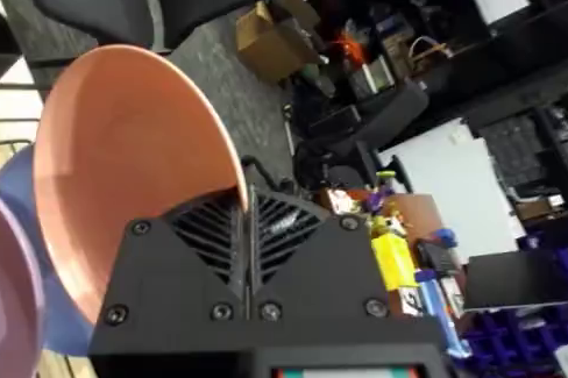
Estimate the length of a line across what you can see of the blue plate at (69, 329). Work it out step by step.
True size ≈ 16.0 cm
Edges: (10, 159), (74, 355)
Apparent size = √((74 - 10)² + (355 - 159)²) = 206 px
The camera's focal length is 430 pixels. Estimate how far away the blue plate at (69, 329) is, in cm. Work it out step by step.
Distance = focal length × true size / apparent size = 430 × 16.0 / 206 = 33.4 cm
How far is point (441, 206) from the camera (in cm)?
289.4
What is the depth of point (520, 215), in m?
2.708
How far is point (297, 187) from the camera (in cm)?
275.5
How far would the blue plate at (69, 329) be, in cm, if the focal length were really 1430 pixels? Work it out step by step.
Distance = focal length × true size / apparent size = 1430 × 16.0 / 206 = 111.1 cm
